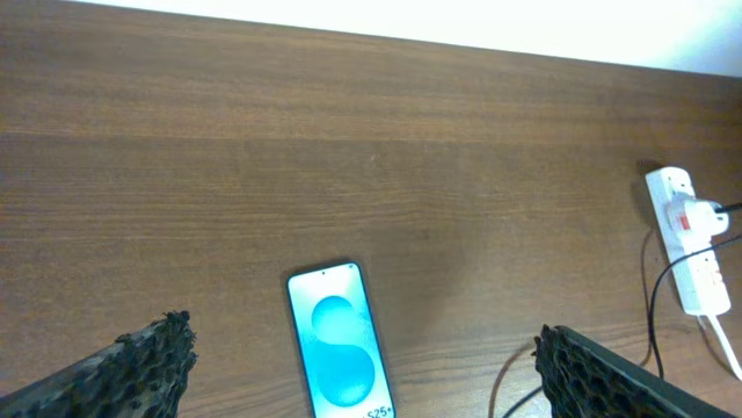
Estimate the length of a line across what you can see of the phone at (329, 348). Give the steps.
Physical size ~ 7.4 cm
Edges: (302, 355), (376, 338)
Apparent size = sqrt((376 - 302)**2 + (355 - 338)**2) = 76 px
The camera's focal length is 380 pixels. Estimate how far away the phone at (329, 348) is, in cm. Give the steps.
Depth = focal length * physical size / apparent size = 380 * 7.4 / 76 = 37.0 cm
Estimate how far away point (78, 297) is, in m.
0.32
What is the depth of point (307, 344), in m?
0.35
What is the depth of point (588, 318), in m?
0.47
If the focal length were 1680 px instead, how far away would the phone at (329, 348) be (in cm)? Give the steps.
Depth = focal length * physical size / apparent size = 1680 * 7.4 / 76 = 163.6 cm
